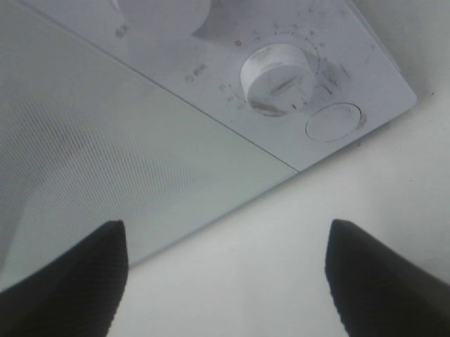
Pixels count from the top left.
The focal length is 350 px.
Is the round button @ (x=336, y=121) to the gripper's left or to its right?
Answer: right
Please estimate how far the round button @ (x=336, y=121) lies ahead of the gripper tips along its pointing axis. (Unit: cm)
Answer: 11.7
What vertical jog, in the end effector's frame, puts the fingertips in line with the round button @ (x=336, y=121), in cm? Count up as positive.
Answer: 1.1
